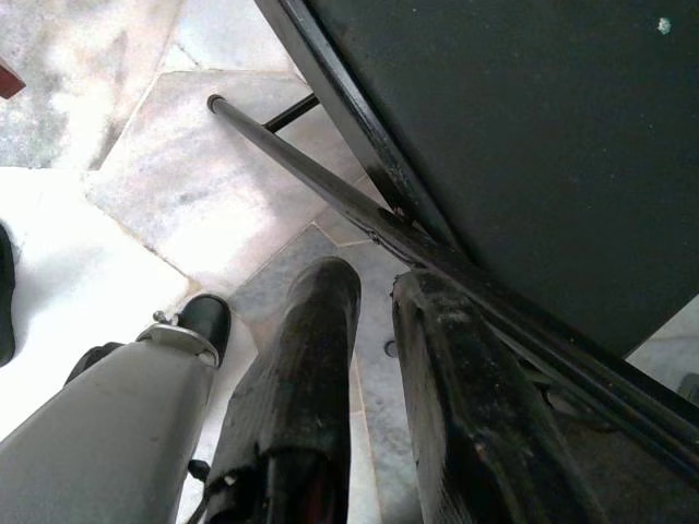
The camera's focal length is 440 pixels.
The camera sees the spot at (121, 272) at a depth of 25 in.
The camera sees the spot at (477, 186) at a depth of 10 in.
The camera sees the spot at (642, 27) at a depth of 11 in.
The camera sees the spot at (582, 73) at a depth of 11 in.
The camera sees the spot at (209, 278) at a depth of 25 in.
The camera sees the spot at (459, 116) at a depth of 10 in.
